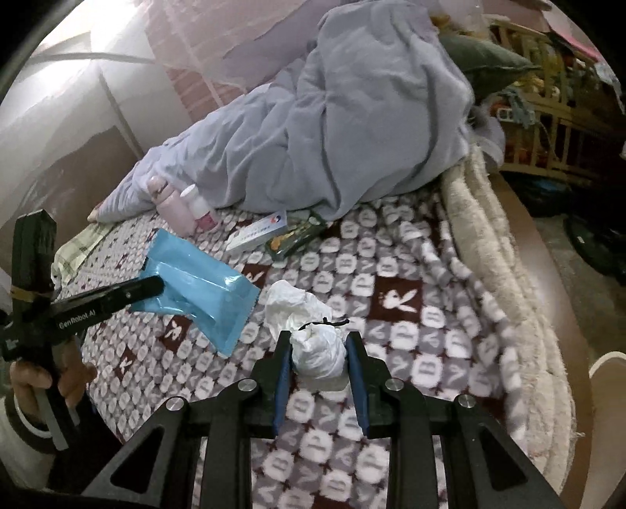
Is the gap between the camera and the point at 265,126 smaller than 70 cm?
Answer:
yes
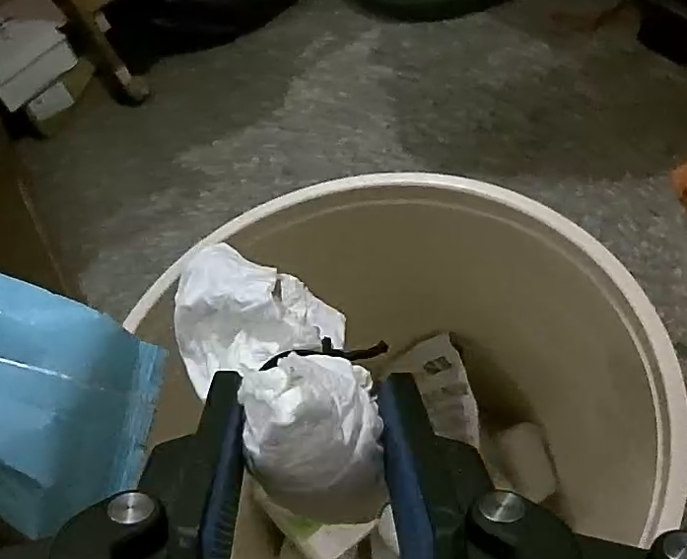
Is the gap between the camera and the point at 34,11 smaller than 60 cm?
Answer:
no
